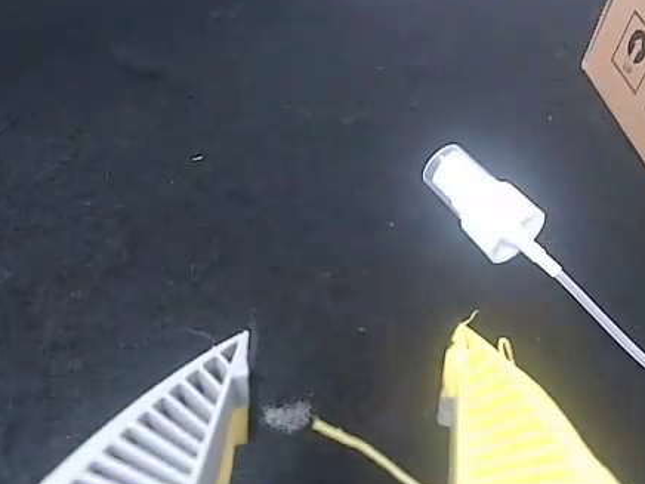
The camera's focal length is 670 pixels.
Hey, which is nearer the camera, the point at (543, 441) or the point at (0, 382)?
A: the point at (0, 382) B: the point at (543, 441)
B: the point at (543, 441)
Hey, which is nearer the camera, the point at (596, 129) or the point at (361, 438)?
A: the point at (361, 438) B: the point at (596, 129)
A: the point at (361, 438)
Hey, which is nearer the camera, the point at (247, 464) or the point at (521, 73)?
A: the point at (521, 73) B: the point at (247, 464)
B: the point at (247, 464)
